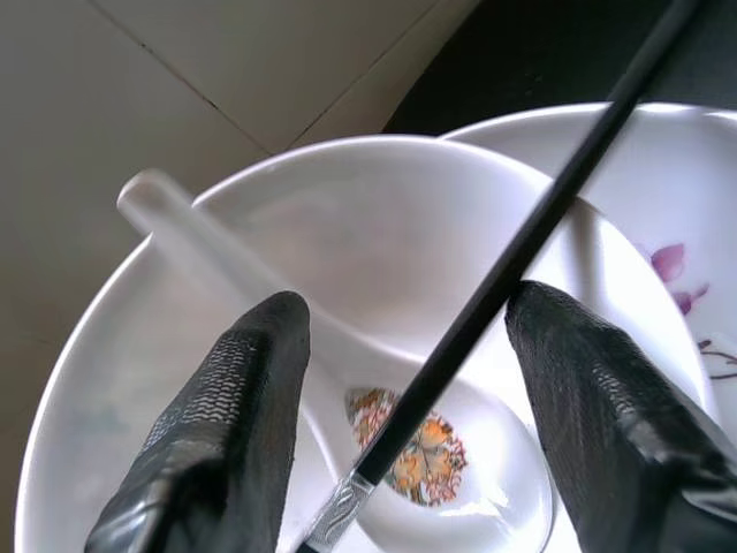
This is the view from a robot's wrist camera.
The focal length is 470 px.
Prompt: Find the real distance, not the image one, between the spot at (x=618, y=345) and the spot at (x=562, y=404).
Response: approx 14 mm

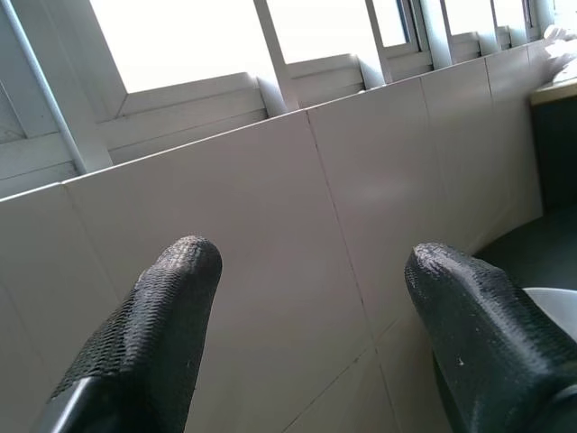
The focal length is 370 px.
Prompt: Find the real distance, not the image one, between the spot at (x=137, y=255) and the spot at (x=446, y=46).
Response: approx 604 mm

